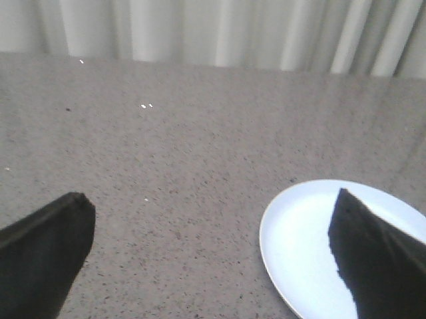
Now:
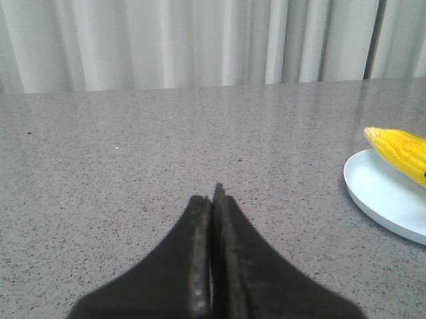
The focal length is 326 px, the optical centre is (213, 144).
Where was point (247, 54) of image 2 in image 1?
[315, 36]
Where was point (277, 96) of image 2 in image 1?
[344, 91]
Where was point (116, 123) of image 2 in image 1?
[159, 108]
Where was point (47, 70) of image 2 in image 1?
[94, 33]
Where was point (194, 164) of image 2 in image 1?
[240, 178]
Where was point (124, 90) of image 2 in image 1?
[171, 62]
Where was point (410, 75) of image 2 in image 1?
out of view
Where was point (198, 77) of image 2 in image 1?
[254, 56]
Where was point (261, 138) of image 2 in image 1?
[320, 152]
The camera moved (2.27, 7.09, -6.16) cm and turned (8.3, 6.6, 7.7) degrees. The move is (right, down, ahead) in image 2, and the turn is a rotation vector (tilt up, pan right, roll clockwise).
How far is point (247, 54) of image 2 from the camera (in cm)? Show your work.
In image 1: (315, 36)
Lens distortion: small
Corrected for the turn = (315, 36) rotated by (-8.3, -6.6, -7.7) degrees = (261, 79)
Shift in y = 79 − 54 = 25 px
Pixels from centre = 79 − 144 = -65 px
Depth = (focal length × move down − pixels from centre × move ahead) ÷ shift = (326 × 7.09 − (-65) × (-6.16)) ÷ 25 = (2311.34 − 400.4) ÷ 25 = 1910.94 ÷ 25 = 76.4 cm
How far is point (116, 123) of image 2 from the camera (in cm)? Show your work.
In image 1: (159, 108)
Lens distortion: small
Corrected for the turn = (159, 108) rotated by (-8.3, -6.6, -7.7) degrees = (119, 165)
Shift in y = 165 − 123 = 42 px
Pixels from centre = 165 − 144 = 21 px
Depth = (focal length × move down − pixels from centre × move ahead) ÷ shift = (326 × 7.09 − 21 × (-6.16)) ÷ 42 = (2311.34 − (-129.36)) ÷ 42 = 2440.7 ÷ 42 = 58.1 cm
